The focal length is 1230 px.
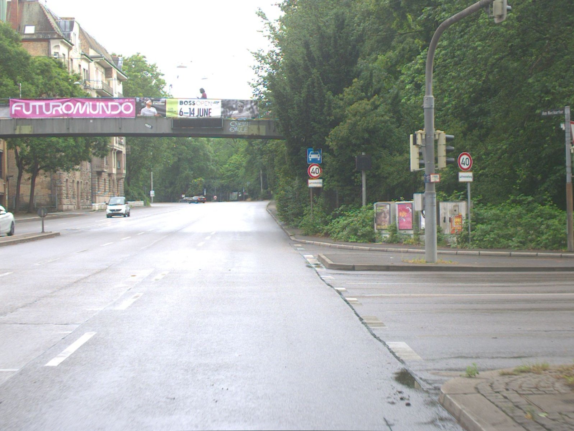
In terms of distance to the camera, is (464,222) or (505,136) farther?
(505,136)

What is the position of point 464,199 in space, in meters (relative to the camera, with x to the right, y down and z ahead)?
(5.86, -0.53, 40.71)

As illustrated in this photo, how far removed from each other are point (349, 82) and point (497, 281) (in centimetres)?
2634

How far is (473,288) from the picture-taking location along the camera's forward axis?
2250 cm

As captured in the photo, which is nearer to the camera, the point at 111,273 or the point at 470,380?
the point at 470,380

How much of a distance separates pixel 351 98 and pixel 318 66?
6.58ft

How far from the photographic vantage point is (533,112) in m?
49.6

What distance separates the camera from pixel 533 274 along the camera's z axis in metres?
27.4

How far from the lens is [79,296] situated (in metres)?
19.5

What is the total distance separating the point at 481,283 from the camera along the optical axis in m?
23.9

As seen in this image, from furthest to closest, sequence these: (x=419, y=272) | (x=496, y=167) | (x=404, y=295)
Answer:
(x=496, y=167), (x=419, y=272), (x=404, y=295)

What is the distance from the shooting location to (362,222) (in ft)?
141

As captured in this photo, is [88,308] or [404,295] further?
[404,295]

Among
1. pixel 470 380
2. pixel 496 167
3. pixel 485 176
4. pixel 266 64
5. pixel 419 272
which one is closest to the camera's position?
pixel 470 380

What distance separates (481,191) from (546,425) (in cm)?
3631

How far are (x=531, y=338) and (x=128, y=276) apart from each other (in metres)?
11.9

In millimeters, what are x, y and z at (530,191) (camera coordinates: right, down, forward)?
(8546, -816, 43320)

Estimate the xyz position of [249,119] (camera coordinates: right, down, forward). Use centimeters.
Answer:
(-183, -470, 6043)

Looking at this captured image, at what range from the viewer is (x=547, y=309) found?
18.3m

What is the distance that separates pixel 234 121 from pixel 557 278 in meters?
35.5

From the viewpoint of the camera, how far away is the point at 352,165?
47.6m

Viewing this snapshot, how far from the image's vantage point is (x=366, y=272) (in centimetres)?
2642

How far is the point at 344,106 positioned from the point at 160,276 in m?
25.2
